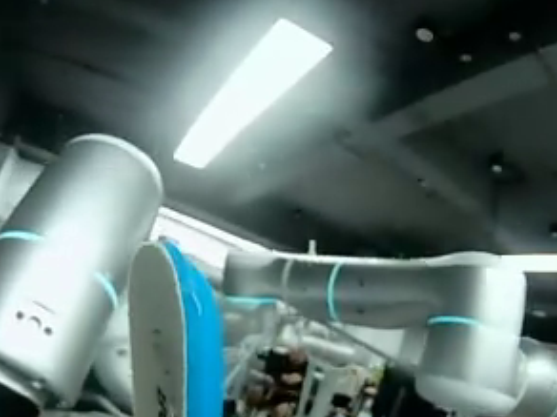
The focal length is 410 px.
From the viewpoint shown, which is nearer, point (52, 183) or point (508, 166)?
point (52, 183)

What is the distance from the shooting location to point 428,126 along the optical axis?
8.509 ft

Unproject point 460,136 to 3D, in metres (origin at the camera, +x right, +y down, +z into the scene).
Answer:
(1.384, -0.584, 2.801)

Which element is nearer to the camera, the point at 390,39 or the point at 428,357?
the point at 428,357

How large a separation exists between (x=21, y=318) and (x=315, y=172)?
3726mm

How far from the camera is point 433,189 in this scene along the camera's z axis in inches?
138.60

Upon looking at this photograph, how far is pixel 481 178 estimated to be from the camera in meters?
3.160

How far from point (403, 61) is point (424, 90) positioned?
217 mm

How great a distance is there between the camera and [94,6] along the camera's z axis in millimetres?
2389

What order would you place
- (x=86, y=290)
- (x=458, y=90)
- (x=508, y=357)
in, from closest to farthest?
(x=86, y=290) → (x=508, y=357) → (x=458, y=90)

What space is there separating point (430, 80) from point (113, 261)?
7.971 feet

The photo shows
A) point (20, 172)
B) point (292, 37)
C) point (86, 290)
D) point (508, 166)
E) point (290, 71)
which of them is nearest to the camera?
point (86, 290)

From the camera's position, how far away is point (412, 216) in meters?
4.061

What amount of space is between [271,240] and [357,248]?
3.645 feet

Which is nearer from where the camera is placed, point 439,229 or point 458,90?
point 458,90

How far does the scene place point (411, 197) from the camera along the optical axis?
3.753 metres

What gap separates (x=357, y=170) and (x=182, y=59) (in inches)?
69.32

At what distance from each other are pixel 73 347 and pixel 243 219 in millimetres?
4611

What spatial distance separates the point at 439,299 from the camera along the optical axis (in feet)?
1.476

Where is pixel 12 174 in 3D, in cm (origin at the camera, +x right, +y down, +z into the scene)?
(-312.4, -53.9, 407.9)

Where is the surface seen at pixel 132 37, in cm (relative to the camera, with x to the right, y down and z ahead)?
(-99.3, -131.4, 266.4)

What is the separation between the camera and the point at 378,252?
4.993 meters

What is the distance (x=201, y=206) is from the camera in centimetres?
474.7
